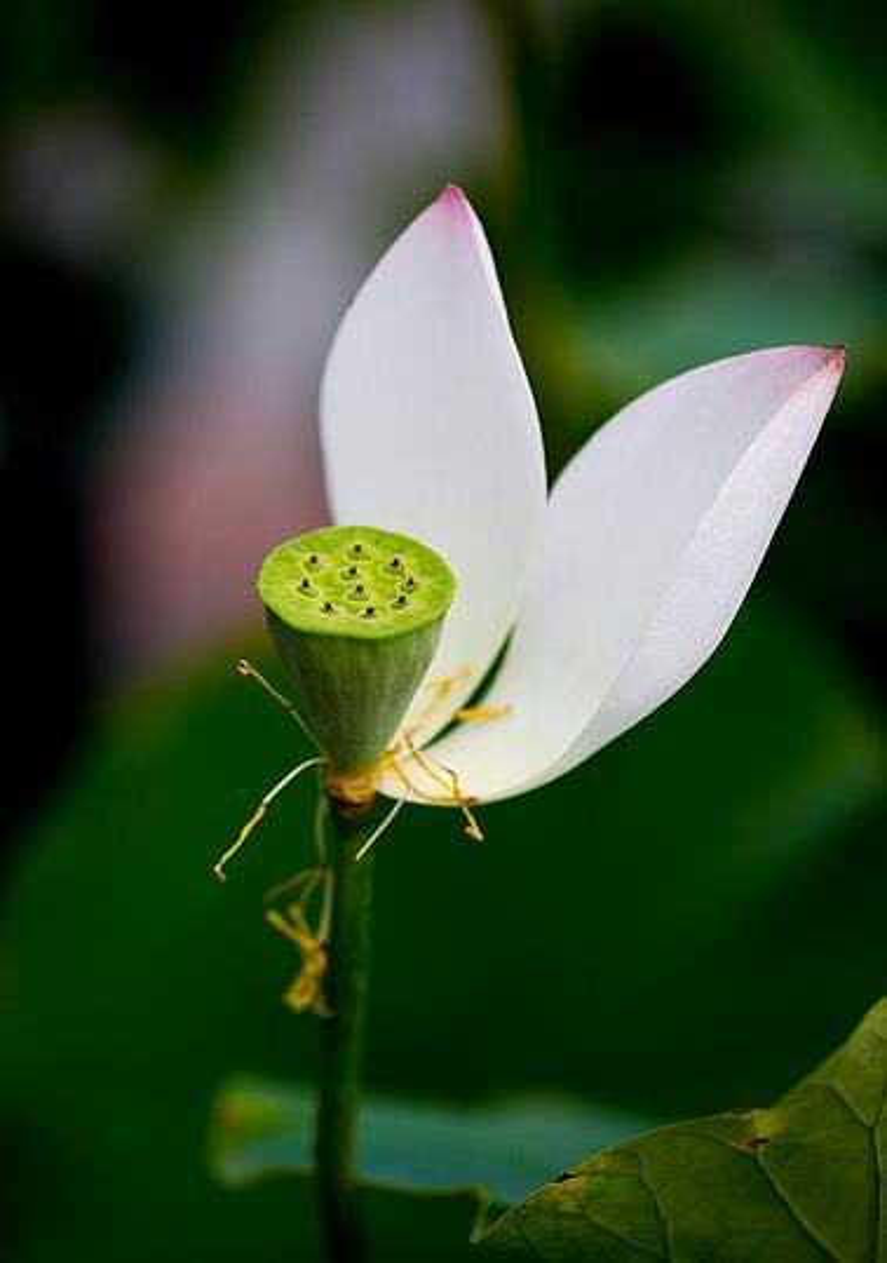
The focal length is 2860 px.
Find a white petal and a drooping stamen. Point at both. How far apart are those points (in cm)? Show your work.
White petal: at (439, 428), depth ≈ 50.8 cm
Drooping stamen: at (261, 813), depth ≈ 46.8 cm
Gap in the image plane ≈ 7.2 cm
Depth gap = 50.8 − 46.8 = 4.0 cm
Distance = √(gap in the image plane² + depth gap²) = √(7.2² + 4.0²) = 8.2 cm
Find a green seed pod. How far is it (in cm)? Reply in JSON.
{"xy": [355, 632], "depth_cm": 44.9}
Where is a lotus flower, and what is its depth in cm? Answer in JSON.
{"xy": [562, 548], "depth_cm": 49.9}
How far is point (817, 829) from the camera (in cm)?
74.0
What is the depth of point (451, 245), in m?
0.497
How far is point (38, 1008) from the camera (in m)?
0.729
